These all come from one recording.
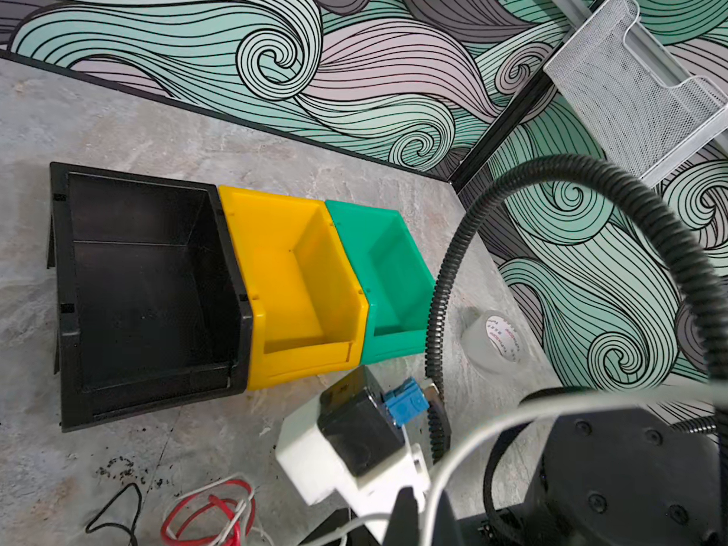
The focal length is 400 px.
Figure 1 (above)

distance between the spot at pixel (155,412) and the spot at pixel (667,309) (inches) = 28.3
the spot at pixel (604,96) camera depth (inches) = 23.9
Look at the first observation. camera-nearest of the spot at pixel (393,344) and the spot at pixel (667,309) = spot at pixel (393,344)
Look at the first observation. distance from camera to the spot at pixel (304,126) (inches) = 28.1
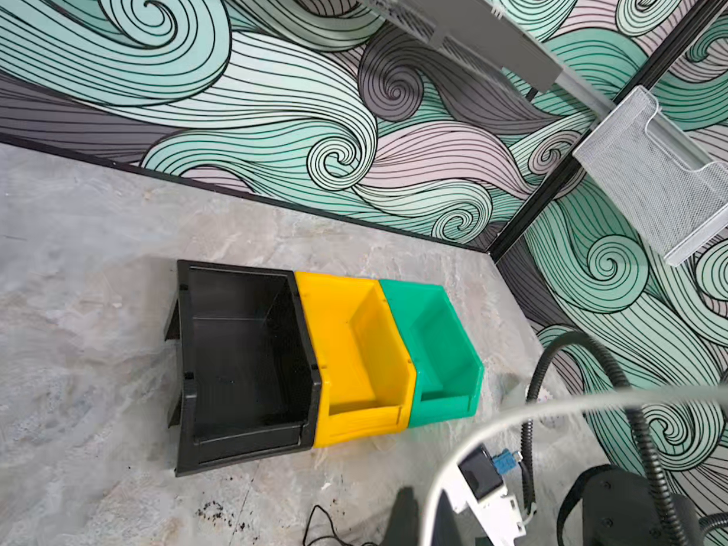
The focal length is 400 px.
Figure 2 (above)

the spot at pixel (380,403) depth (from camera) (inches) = 19.9
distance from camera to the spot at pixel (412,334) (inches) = 25.0
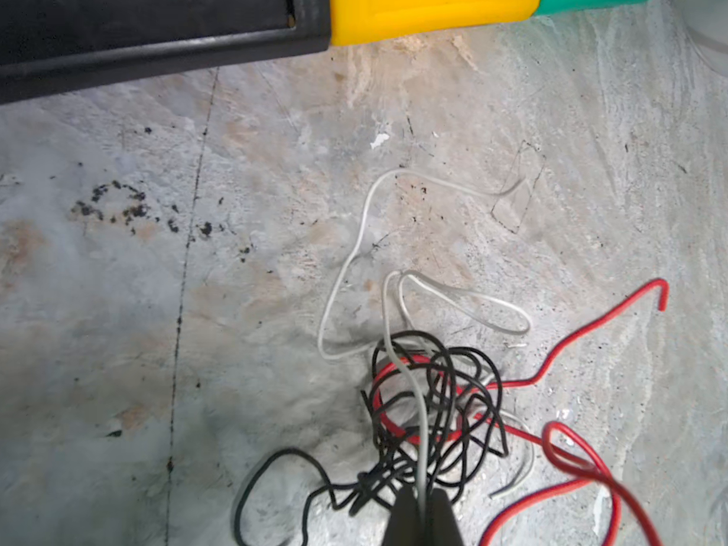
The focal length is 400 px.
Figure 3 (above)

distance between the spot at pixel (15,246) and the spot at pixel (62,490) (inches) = 2.9
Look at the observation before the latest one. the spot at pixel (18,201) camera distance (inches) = 19.1
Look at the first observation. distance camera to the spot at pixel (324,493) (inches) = 6.4
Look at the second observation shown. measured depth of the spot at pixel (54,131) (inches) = 22.4
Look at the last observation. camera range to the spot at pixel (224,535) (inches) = 5.6
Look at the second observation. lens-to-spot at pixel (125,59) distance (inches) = 21.1
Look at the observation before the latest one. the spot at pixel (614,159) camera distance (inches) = 27.1
